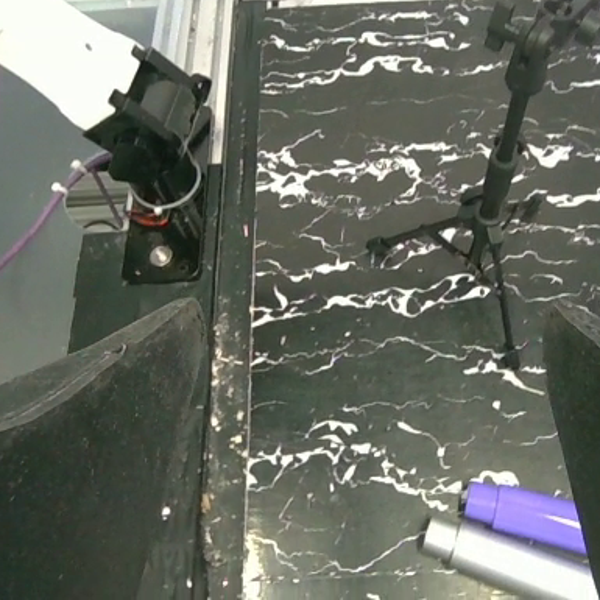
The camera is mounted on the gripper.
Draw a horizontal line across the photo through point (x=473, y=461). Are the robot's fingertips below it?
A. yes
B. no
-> B
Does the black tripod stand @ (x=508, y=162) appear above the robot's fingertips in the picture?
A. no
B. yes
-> B
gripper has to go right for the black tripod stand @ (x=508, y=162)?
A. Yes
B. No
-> A
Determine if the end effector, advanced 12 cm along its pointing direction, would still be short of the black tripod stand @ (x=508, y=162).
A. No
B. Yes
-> B
